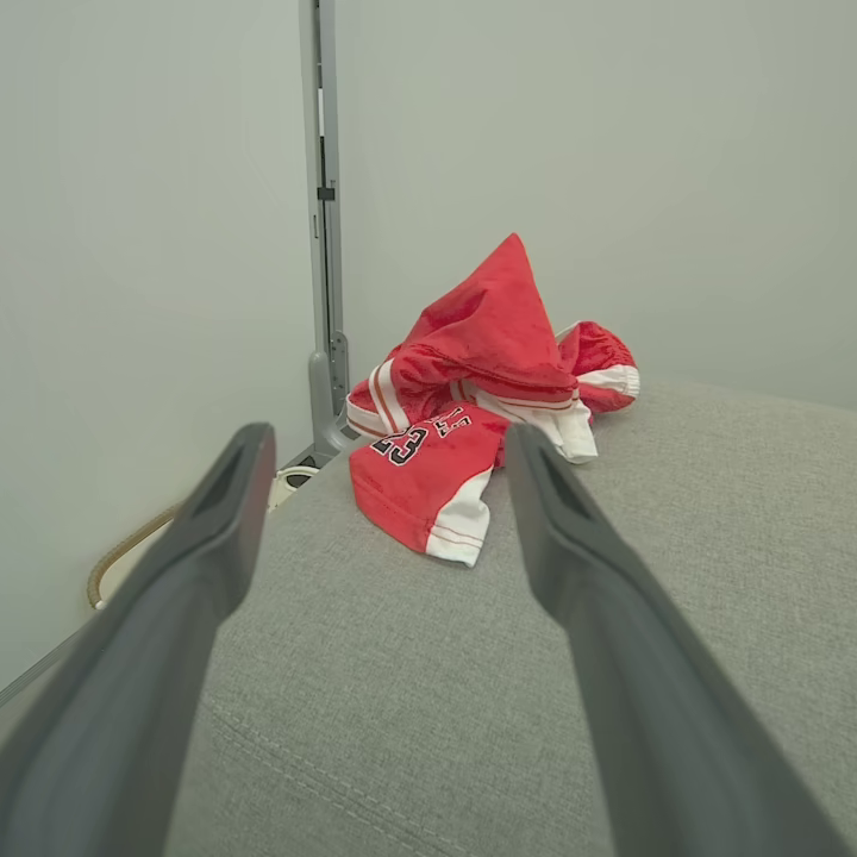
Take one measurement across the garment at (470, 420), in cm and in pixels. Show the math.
True size ≈ 17.6 cm
Endpoints: (371, 519), (560, 332)
Apparent size = √((560 - 371)² + (519 - 332)²) = 266 px
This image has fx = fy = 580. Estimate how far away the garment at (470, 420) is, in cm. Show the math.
Depth = focal length × true size / apparent size = 580 × 17.6 / 266 = 38.4 cm
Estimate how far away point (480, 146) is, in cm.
83.0
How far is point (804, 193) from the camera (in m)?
0.668
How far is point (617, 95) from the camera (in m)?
0.724
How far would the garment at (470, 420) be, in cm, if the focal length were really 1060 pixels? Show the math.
Depth = focal length × true size / apparent size = 1060 × 17.6 / 266 = 70.1 cm
